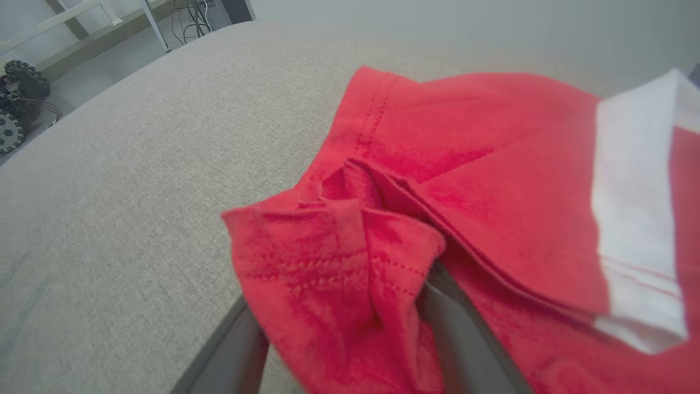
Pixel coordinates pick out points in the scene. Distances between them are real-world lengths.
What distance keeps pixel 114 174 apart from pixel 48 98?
1.690m

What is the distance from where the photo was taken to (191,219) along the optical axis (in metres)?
0.166

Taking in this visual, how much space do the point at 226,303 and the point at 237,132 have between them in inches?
5.63

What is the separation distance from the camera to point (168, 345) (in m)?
0.123

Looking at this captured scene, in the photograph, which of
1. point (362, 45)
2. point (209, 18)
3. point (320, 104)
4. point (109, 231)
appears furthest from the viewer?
point (209, 18)

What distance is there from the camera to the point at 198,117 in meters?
0.249

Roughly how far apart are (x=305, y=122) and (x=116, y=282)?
0.531 feet

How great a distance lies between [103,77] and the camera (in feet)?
4.569

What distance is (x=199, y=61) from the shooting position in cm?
37.0

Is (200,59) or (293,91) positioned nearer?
(293,91)

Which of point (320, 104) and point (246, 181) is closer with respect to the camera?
point (246, 181)

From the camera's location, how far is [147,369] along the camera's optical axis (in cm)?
11.9

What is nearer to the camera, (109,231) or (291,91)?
(109,231)

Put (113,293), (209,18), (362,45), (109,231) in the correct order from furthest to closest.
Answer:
(209,18), (362,45), (109,231), (113,293)

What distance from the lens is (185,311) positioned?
0.432 feet

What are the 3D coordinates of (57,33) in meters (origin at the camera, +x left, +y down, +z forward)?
(1.469, -0.822, 1.263)

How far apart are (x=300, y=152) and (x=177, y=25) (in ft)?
5.309

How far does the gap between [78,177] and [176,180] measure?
0.108 meters

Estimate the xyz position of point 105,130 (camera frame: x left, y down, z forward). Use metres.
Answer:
(0.248, -0.067, 0.268)

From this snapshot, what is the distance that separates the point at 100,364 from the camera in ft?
0.408

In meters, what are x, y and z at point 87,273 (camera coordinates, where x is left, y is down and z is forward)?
(0.157, 0.047, 0.156)

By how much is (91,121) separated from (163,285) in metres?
0.274

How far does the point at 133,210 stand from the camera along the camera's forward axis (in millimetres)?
180
